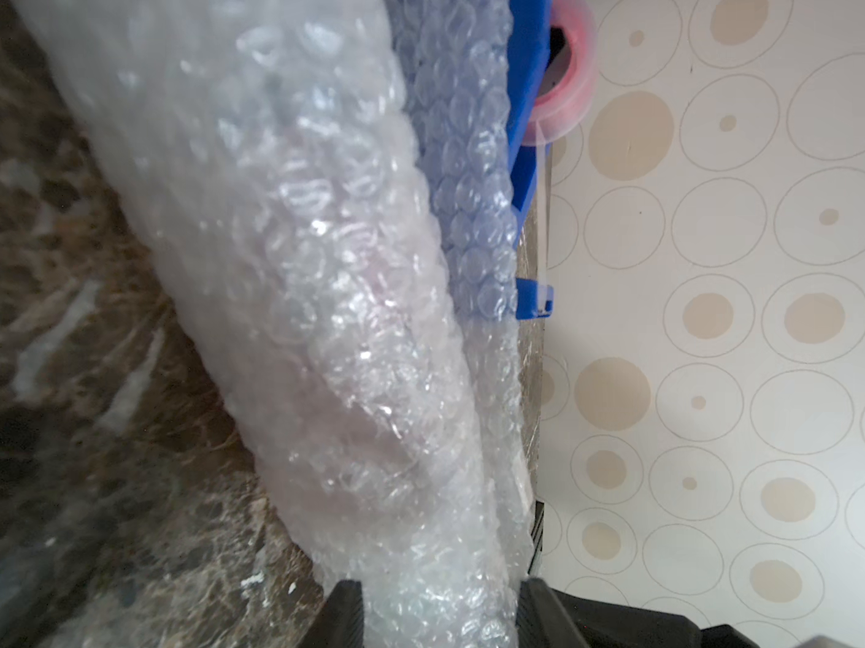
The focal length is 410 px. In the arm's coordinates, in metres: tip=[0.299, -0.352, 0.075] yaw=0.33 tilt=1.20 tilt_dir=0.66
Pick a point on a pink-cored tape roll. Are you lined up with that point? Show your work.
Pink-cored tape roll: at (561, 108)
Spot straight below the gripper: (237, 542)
Error right in the image: about 0.090 m
Error up in the image: about 0.130 m
Image right, in the arm's axes = (cos(yaw), sin(yaw)) = (cos(0.33), sin(0.33)) = (0.946, 0.324)
Image up, in the arm's axes = (-sin(yaw), cos(yaw)) = (-0.324, 0.946)
Move = error right * image right + error up * image up = 0.090 * (0.946, 0.324) + 0.130 * (-0.324, 0.946) = (0.043, 0.152) m
Target = tip + move = (0.299, -0.352) + (0.043, 0.152) = (0.342, -0.200) m
Length of the move = sqrt(0.043^2 + 0.152^2) = 0.158 m
Lined up (within 0.02 m)? 0.158 >= 0.02, so no
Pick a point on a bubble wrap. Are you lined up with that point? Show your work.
Bubble wrap: at (234, 103)
Spot straight below the gripper: (237, 542)
Error right in the image: about -0.026 m
Error up in the image: about 0.094 m
Image right, in the arm's axes = (cos(yaw), sin(yaw)) = (cos(0.33), sin(0.33)) = (0.946, 0.324)
Image up, in the arm's axes = (-sin(yaw), cos(yaw)) = (-0.324, 0.946)
Move = error right * image right + error up * image up = -0.026 * (0.946, 0.324) + 0.094 * (-0.324, 0.946) = (-0.055, 0.080) m
Target = tip + move = (0.299, -0.352) + (-0.055, 0.080) = (0.244, -0.272) m
Length of the move = sqrt((-0.055)^2 + 0.080^2) = 0.097 m
Lined up (within 0.02 m)? 0.097 >= 0.02, so no
